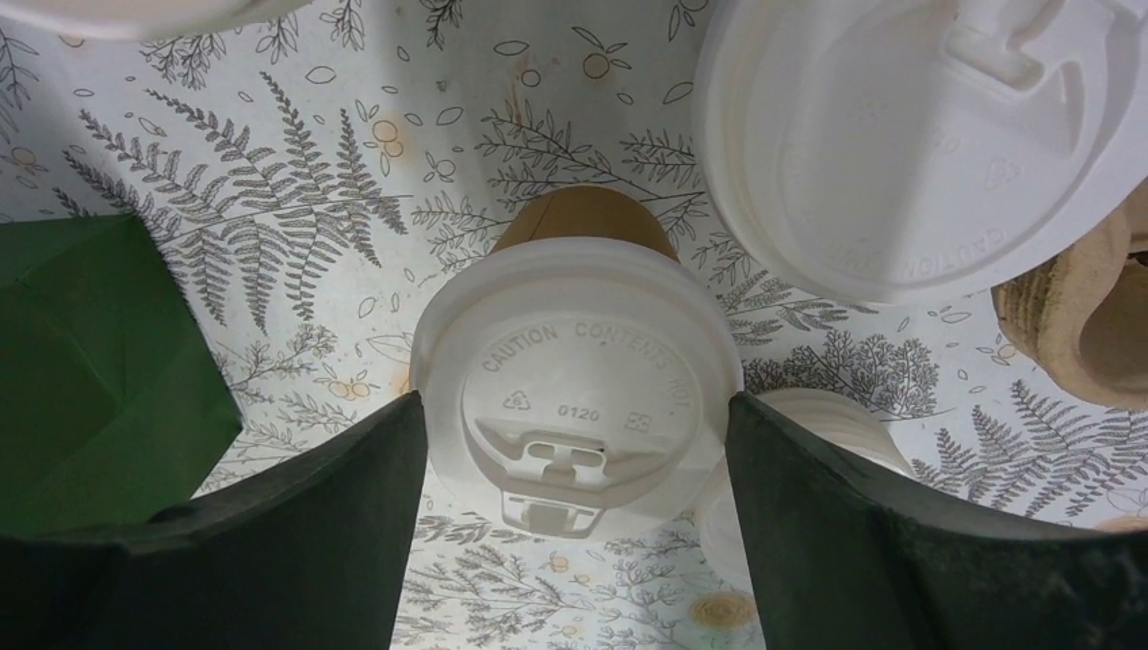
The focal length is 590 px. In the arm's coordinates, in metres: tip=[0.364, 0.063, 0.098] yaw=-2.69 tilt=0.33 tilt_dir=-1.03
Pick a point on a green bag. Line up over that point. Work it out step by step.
Green bag: pixel (117, 405)
Where the gripper would land: (576, 403)
Offset right in the image ≈ -0.169 m
Offset up in the image ≈ -0.037 m
Image right, in the arm's axes = (cos(yaw), sin(yaw)) = (cos(-2.69), sin(-2.69)) = (-0.900, -0.436)
Image up, in the arm's axes = (-sin(yaw), cos(yaw)) = (0.436, -0.900)
Move = offset right × image right + offset up × image up = -0.169 × (-0.900, -0.436) + (-0.037) × (0.436, -0.900) = (0.136, 0.107) m
New position = tip + move = (0.364, 0.063) + (0.136, 0.107) = (0.500, 0.170) m
Distance to move = √(0.136² + 0.107²) = 0.173 m
Lined up to begin with (within 0.02 m)? 0.173 ≥ 0.02, so no
